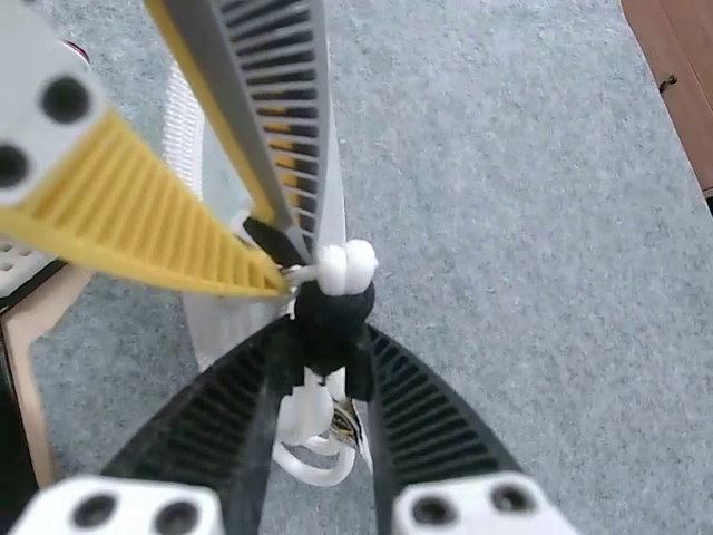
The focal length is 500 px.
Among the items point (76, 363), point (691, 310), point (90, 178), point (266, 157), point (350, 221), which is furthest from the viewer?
point (691, 310)

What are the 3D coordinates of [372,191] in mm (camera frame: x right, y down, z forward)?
(15, -48, 345)

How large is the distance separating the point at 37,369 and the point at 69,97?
9.43 inches

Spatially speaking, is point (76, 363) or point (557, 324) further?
point (557, 324)

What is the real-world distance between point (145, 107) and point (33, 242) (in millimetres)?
263

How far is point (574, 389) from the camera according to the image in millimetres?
361

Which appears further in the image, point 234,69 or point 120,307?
point 120,307

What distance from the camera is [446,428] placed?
0.098 metres

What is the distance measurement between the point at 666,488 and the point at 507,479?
37.2 centimetres

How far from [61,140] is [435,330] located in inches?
11.47

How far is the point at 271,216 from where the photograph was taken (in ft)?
0.415

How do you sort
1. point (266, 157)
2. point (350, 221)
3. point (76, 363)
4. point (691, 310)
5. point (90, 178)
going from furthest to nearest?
1. point (691, 310)
2. point (350, 221)
3. point (76, 363)
4. point (266, 157)
5. point (90, 178)

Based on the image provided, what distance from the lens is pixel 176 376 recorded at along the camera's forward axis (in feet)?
0.908

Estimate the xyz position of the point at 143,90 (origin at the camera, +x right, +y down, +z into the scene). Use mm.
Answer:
(-126, -104, 308)

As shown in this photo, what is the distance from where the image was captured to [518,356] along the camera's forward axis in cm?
35.2

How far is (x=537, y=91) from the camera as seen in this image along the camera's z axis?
16.49 inches

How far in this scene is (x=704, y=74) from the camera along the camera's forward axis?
1.055m

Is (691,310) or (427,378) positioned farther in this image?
(691,310)

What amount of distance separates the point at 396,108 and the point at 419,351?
17.4 centimetres

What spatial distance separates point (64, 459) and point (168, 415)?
20.4 centimetres

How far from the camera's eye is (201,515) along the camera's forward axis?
0.241ft

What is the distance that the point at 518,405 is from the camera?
0.342 metres

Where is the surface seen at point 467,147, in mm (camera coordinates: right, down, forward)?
(88, -86, 381)
